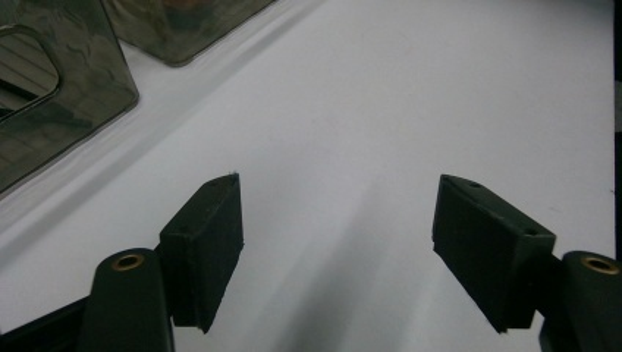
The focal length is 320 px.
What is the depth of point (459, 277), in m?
0.09
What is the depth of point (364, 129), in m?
0.20
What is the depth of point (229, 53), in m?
0.23
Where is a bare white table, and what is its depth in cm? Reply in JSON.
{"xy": [382, 110], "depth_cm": 20.6}
